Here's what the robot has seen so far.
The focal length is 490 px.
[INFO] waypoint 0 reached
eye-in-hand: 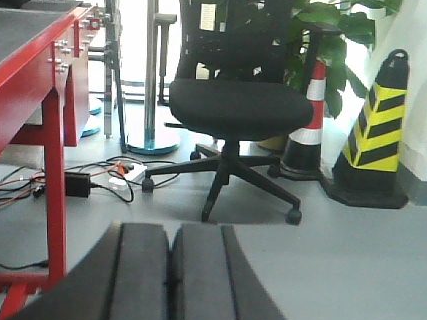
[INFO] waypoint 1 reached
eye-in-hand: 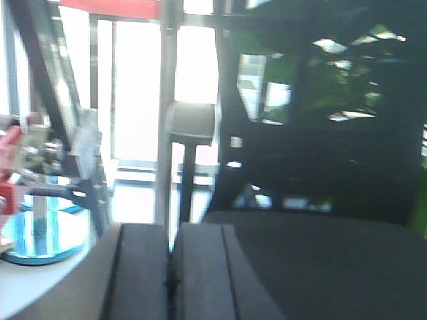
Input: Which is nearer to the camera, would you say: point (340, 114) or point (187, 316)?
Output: point (187, 316)
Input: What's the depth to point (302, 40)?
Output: 105 cm
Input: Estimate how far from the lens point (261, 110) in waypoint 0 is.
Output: 164 cm
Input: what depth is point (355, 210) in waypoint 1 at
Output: 117 cm
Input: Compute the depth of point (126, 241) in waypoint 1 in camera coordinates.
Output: 10 cm
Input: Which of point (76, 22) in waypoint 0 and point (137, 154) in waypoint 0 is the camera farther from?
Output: point (137, 154) in waypoint 0
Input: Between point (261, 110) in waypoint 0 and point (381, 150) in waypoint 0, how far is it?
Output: 66 cm
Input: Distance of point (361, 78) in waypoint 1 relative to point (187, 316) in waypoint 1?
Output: 105 cm
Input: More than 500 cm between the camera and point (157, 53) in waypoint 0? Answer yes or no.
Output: no
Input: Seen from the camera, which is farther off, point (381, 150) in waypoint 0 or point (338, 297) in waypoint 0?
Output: point (381, 150) in waypoint 0
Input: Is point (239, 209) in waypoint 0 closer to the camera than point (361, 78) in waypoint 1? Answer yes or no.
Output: no
